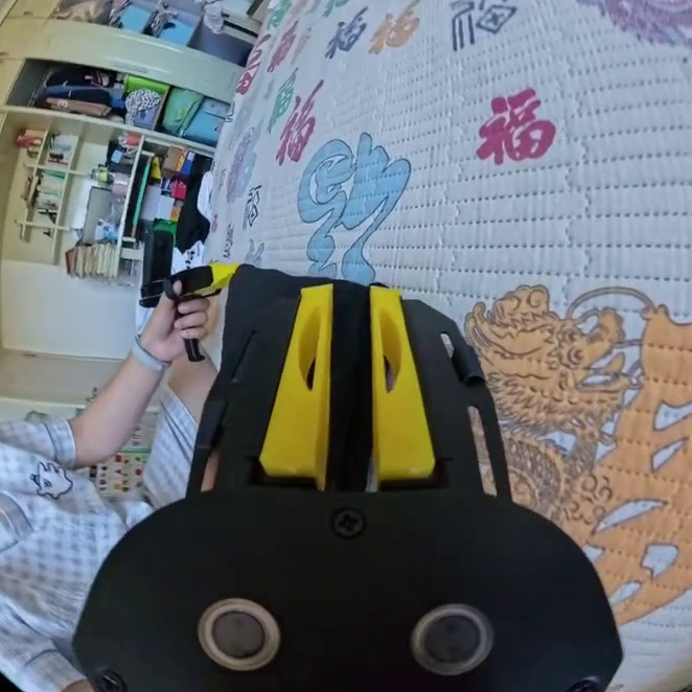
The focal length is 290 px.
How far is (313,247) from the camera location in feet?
0.869

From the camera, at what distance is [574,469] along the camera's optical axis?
0.103 meters

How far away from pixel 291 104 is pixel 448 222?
0.346m

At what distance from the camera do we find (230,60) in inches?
63.80

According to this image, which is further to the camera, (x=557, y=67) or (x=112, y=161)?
(x=112, y=161)

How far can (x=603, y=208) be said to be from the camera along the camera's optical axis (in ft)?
0.283

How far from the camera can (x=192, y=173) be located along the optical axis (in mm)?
1883

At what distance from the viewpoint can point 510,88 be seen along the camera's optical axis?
0.105 m

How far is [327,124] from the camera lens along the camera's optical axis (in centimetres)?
24.1

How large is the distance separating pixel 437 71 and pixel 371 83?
0.249ft

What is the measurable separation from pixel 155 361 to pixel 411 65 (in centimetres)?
50.0

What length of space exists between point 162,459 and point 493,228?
2.007ft

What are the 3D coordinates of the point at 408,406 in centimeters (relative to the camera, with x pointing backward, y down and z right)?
(-7.5, 1.6, 1.6)

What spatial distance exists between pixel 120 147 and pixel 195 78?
841mm

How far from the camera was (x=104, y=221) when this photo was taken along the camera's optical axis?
5.935 feet

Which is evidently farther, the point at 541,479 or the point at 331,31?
the point at 331,31

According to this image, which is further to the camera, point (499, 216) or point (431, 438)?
point (499, 216)

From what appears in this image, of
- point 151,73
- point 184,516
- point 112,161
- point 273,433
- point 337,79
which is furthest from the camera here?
point 112,161

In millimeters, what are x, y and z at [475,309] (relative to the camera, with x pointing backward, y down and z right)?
(-143, -17, 67)

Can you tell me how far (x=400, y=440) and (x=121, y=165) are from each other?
2.822 metres

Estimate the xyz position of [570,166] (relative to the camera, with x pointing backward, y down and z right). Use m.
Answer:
(-0.094, -0.078, 0.105)

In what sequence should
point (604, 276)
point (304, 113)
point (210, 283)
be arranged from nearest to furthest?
point (604, 276) < point (304, 113) < point (210, 283)

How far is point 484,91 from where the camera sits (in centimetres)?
11.8
